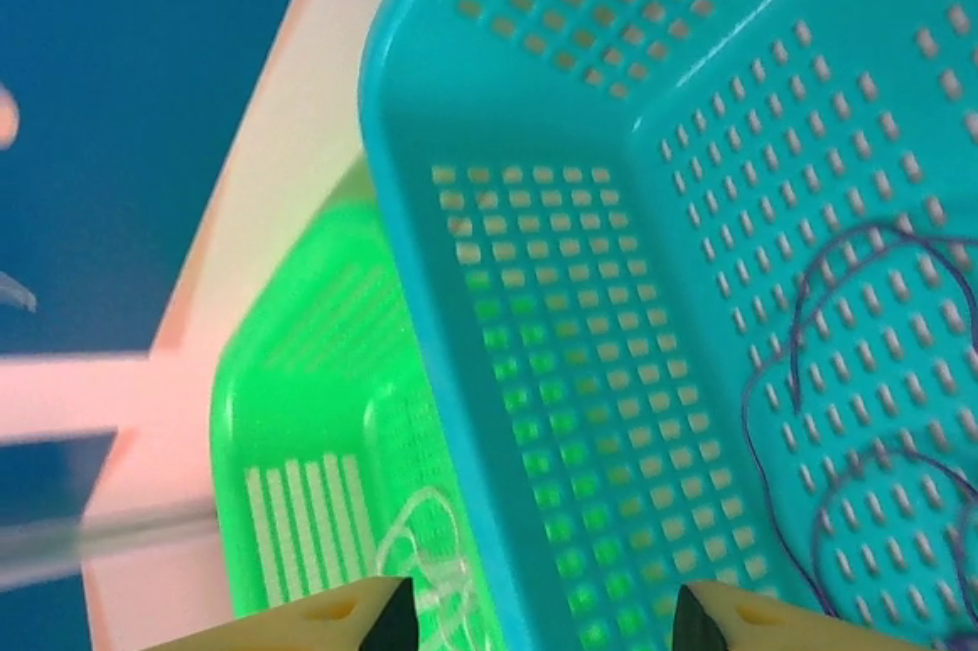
To be centred horizontally in the shot, must the green basket at pixel (334, 483) move to the right or to the left?
Answer: Right
For the green basket at pixel (334, 483) to end up at the teal basket at pixel (619, 154), does it shift right or left?
Answer: Right
Up or down in the image: which way must the green basket at pixel (334, 483) move to reach the teal basket at pixel (619, 154)?
Answer: Up
In this wrist-camera image, is the green basket at pixel (334, 483) farther from the camera than the teal basket at pixel (619, 154) or closer to it?
Answer: Farther
